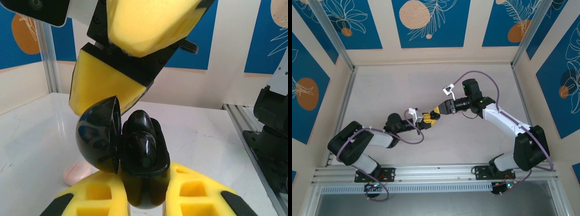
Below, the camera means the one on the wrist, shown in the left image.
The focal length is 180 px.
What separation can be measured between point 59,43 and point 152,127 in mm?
783

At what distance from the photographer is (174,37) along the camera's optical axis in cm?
8.2

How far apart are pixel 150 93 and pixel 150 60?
574 millimetres

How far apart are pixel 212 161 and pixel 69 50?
67.5cm

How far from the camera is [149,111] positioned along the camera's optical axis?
59.5 cm

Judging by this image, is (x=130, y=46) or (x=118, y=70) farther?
(x=118, y=70)

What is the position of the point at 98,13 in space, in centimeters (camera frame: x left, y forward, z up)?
(3.4, 12.9, 6.9)

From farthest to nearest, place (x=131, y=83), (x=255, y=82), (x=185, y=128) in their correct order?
(x=255, y=82), (x=185, y=128), (x=131, y=83)

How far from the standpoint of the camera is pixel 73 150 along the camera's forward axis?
1.303ft

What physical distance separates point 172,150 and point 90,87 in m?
0.328

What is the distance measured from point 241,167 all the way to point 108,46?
35.6 cm

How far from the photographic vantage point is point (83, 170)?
1.034ft

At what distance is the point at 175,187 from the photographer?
0.065 meters

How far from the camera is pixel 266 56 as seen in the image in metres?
0.585

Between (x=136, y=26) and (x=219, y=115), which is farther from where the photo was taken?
(x=219, y=115)

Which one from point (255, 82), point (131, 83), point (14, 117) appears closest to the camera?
point (131, 83)

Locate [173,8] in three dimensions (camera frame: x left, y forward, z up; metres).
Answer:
(-0.011, 0.066, 0.037)

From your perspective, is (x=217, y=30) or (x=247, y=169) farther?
(x=217, y=30)

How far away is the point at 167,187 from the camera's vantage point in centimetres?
7.2

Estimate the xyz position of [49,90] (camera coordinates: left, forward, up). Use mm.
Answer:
(426, 787, 73)

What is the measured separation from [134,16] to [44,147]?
0.425 metres

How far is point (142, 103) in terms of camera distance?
2.166 ft

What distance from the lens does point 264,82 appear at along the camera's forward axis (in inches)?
24.29
